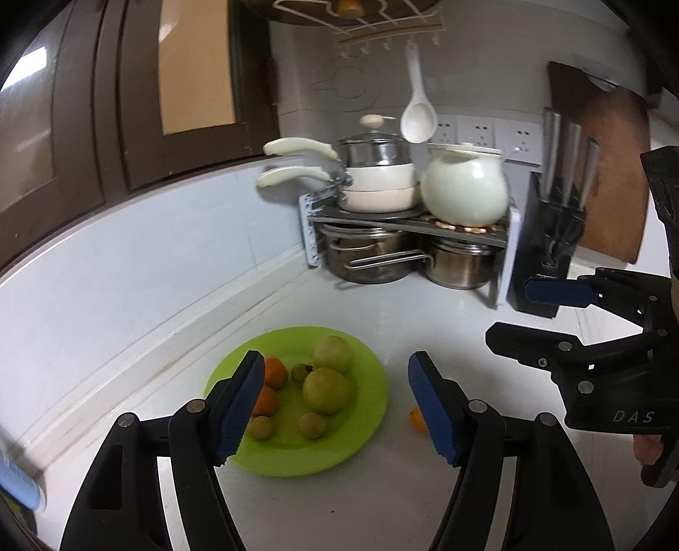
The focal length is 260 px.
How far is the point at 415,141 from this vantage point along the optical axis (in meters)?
0.401

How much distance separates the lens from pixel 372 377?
29.0cm

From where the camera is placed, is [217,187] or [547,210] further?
[217,187]

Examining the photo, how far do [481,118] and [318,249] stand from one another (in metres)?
0.471

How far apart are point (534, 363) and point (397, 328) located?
29.5 centimetres

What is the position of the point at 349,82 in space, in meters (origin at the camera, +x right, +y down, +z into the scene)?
(0.026, -0.439, 0.431)

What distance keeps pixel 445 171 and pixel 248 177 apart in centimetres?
32.8

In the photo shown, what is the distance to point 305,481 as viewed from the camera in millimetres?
198

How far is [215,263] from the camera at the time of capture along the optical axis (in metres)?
0.406

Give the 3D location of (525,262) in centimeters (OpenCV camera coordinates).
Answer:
(31.5, -4.1, 35.3)

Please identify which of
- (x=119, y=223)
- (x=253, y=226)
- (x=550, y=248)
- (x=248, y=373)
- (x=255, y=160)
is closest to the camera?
(x=248, y=373)

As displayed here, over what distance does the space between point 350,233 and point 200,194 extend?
0.262 meters

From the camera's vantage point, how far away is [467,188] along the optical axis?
1.074ft

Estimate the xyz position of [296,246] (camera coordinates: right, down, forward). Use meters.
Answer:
(-0.089, -0.091, 0.563)

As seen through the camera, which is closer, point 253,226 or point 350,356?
point 350,356

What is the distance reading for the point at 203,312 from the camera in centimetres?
39.2

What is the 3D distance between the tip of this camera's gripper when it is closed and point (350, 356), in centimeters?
18.1

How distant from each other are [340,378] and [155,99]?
0.512 m

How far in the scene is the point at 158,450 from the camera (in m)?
0.059

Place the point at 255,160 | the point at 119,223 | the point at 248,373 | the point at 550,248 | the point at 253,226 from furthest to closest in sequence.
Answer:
the point at 255,160, the point at 253,226, the point at 550,248, the point at 119,223, the point at 248,373

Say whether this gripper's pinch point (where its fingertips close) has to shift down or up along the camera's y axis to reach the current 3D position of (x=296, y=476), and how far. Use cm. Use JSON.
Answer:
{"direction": "down", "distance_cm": 13.6}

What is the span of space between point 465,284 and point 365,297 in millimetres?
194

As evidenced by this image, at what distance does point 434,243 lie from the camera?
1.478ft

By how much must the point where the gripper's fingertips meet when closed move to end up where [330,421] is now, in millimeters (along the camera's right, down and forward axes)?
(-7, 109, 122)

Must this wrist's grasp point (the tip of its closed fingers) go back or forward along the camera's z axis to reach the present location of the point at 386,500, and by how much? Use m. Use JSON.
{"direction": "forward", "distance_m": 0.043}

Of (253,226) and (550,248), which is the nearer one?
(550,248)

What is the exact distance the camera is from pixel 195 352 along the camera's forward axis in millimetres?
373
